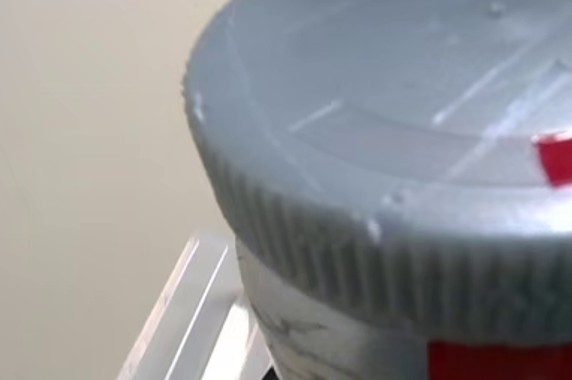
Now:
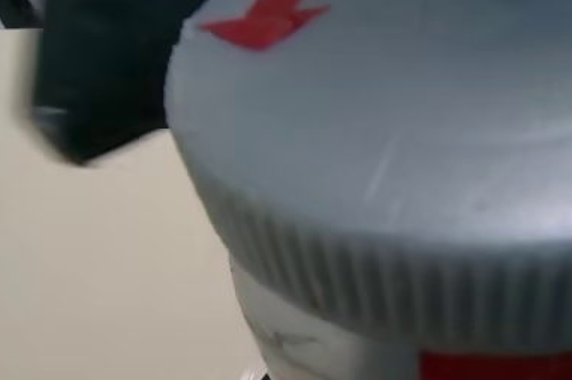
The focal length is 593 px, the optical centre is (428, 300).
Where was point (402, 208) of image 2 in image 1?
moved
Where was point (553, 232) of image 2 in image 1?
moved
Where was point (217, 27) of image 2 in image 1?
moved
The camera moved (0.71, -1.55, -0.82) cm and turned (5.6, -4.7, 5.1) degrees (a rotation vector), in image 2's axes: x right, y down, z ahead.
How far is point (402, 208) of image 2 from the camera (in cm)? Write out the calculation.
In image 1: it moved, so can't triangulate
Depth by eye ≈ 4.6 cm
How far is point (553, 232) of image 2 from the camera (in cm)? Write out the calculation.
In image 1: it moved, so can't triangulate
Depth by eye ≈ 4.5 cm
